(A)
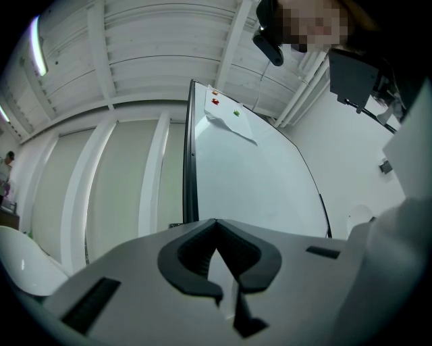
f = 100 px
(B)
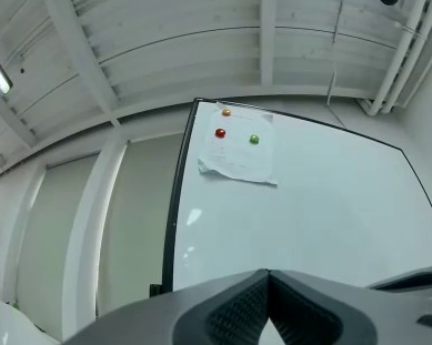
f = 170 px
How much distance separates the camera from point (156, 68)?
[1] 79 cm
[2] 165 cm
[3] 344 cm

[2] 165 cm

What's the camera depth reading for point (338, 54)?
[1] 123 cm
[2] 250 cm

[1] 123 cm

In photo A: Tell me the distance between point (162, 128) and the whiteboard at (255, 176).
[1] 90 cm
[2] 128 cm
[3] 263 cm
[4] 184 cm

[2] 128 cm

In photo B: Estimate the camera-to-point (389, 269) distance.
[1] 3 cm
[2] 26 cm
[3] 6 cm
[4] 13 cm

[2] 26 cm

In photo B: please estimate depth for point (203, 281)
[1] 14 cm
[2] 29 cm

[2] 29 cm

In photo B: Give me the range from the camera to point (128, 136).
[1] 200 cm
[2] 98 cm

[1] 200 cm

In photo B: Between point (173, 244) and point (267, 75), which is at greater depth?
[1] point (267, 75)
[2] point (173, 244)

[1] point (267, 75)

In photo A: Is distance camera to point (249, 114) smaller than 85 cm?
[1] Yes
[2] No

[1] Yes

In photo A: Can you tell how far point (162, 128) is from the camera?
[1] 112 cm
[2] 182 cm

[1] 112 cm

